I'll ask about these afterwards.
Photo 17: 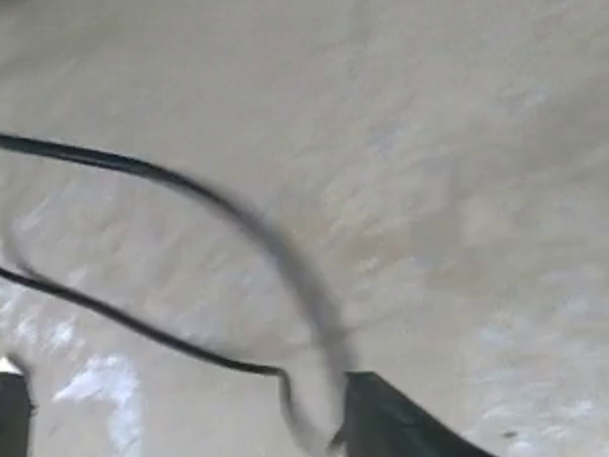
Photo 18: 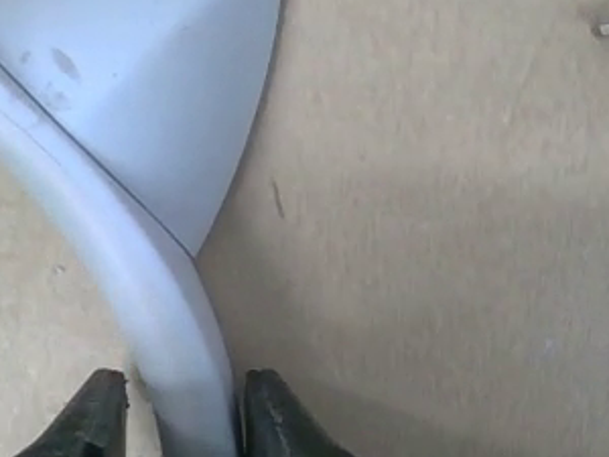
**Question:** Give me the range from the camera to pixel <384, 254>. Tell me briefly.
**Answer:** Roughly 14.8 cm from the viewpoint.

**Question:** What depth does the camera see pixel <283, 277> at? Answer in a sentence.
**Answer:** The depth is 15.0 cm.

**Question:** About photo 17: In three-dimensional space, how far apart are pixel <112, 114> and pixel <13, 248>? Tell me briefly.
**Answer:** approx 6.3 cm

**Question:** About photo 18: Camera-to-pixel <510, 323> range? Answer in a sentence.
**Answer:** Pixel <510, 323> sits about 14.8 cm away.

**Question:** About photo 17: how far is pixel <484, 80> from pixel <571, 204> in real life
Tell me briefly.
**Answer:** Roughly 5.1 cm in a straight line.

